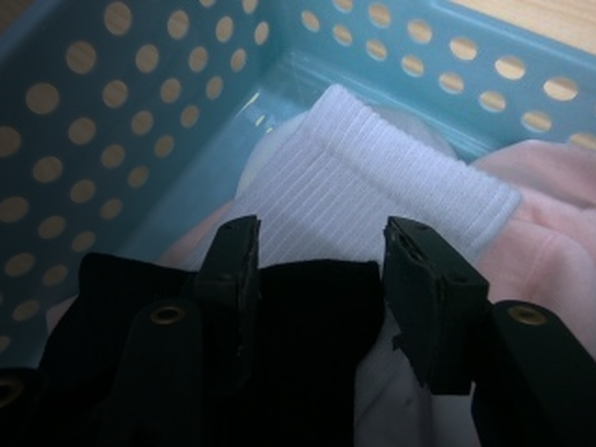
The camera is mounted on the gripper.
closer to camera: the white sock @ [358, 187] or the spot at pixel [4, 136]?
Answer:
The spot at pixel [4, 136]
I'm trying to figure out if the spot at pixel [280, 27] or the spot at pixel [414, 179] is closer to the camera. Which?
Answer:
The spot at pixel [414, 179]
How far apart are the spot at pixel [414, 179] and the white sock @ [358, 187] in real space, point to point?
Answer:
1.7 centimetres
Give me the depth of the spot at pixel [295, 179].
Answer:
13.2 centimetres
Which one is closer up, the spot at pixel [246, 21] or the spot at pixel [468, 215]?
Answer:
The spot at pixel [468, 215]
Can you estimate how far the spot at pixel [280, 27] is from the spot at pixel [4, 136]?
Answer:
10.9 centimetres
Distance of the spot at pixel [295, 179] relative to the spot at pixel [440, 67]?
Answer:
6.2 centimetres
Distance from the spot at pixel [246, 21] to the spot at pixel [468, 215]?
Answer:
10.6 centimetres
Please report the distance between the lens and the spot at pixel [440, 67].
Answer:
13.7 centimetres
